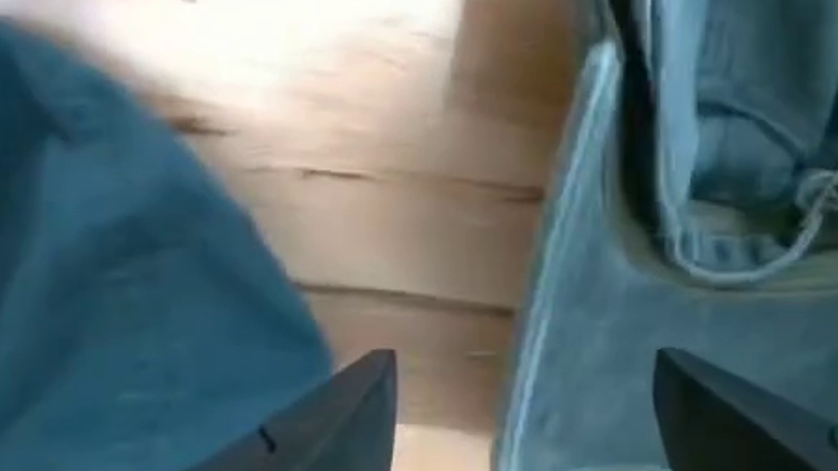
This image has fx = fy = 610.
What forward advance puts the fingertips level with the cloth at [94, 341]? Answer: 0.038 meters
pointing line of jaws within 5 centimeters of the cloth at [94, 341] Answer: no
